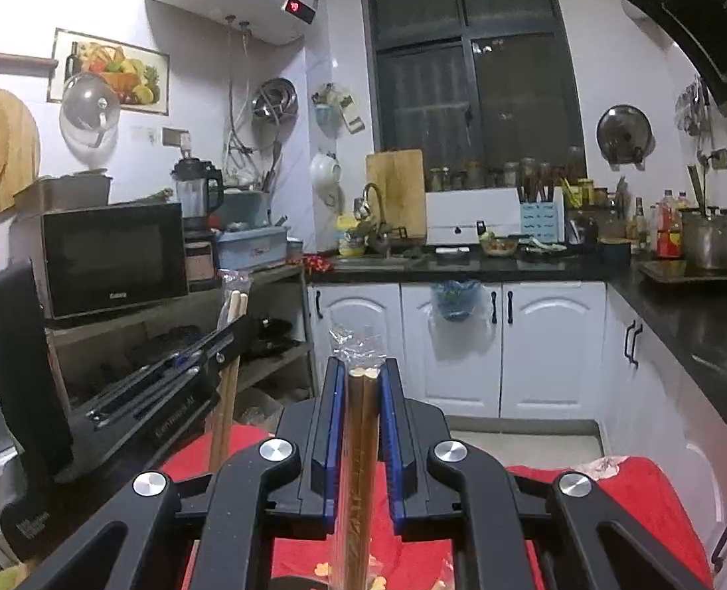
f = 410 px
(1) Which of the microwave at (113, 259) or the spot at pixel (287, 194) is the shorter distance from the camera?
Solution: the microwave at (113, 259)
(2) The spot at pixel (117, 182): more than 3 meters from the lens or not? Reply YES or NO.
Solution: NO
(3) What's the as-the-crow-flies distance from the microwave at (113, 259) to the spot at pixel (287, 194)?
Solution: 1.29 meters
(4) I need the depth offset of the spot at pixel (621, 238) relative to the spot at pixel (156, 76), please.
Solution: 0.21 meters
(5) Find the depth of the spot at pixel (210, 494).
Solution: 0.07 meters
